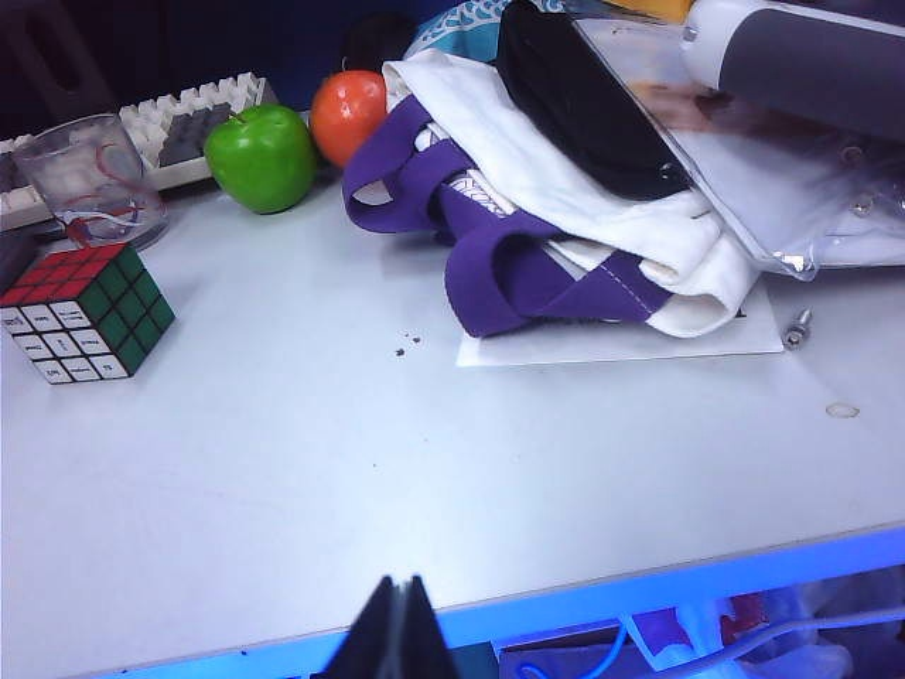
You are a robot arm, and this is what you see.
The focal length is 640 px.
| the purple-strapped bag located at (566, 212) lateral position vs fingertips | 5.5 cm right |
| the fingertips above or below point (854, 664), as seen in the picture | above |
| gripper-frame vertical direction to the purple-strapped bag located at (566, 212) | down |
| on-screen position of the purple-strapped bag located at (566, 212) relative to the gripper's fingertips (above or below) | above |
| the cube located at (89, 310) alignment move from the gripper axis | 19.3 cm left / 8.5 cm down |
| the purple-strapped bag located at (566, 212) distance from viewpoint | 31.1 cm |
